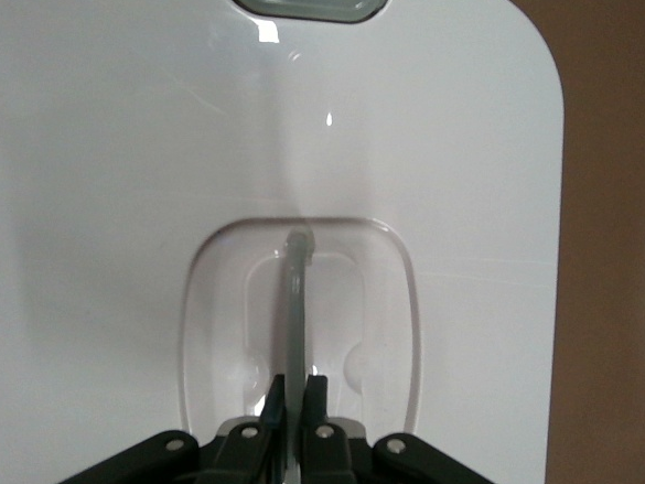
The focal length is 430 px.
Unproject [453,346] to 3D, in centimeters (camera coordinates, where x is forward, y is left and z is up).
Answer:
(17.5, -5.4, -4.3)

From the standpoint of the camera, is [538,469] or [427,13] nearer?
[427,13]

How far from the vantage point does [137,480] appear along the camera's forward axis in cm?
9.6

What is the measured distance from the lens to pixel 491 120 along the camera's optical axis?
17.0cm

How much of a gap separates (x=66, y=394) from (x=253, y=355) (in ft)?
0.220

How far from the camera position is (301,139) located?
160mm

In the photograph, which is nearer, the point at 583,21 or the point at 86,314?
the point at 86,314

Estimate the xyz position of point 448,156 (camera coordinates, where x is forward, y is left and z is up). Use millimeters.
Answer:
(169, -50, 34)

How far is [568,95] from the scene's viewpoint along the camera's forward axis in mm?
407

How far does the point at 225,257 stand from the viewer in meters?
0.160

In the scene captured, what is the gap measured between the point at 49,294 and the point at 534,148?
7.58 inches

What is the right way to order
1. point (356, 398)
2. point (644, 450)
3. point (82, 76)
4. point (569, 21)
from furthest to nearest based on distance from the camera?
point (644, 450)
point (569, 21)
point (356, 398)
point (82, 76)

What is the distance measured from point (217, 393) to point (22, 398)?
6.6 centimetres

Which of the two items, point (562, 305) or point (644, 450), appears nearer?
point (562, 305)

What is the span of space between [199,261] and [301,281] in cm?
4.1

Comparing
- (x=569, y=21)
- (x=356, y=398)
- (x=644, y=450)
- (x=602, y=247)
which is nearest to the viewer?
(x=356, y=398)

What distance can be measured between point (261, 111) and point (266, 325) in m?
0.079

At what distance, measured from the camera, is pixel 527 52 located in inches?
6.67

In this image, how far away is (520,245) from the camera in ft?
0.578

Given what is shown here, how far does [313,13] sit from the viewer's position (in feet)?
0.506

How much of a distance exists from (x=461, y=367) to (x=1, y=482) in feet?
0.572

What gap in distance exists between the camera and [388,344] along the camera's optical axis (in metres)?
0.172

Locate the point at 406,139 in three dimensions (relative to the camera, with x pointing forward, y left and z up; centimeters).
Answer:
(16.6, -3.2, 4.0)
